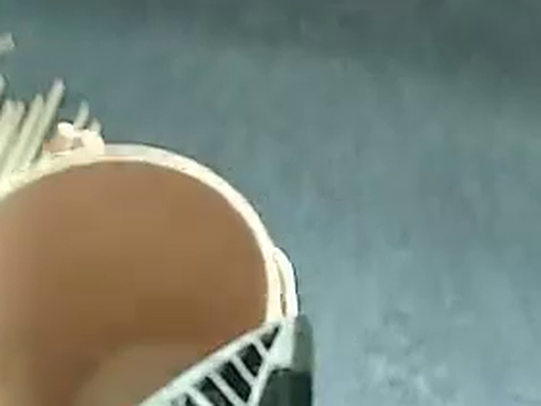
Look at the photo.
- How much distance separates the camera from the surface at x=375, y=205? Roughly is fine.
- Around 44 cm.
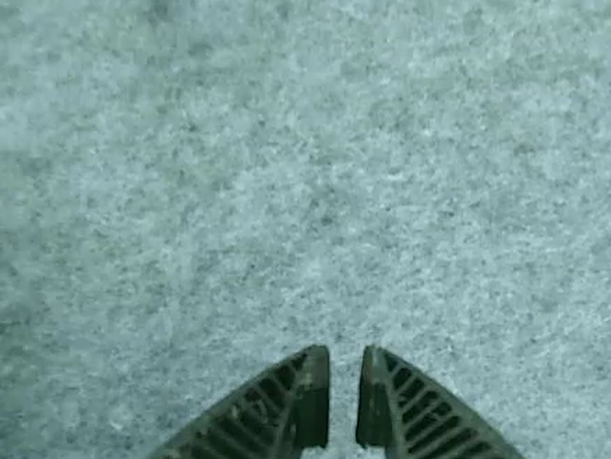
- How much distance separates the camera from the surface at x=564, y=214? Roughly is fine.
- Around 22 cm.
